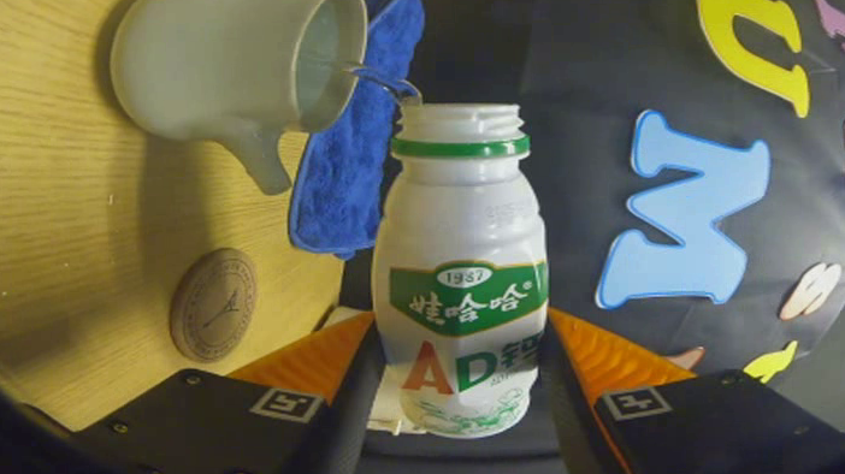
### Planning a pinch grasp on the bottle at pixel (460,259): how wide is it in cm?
5.3 centimetres.

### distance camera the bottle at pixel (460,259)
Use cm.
9.7 centimetres.

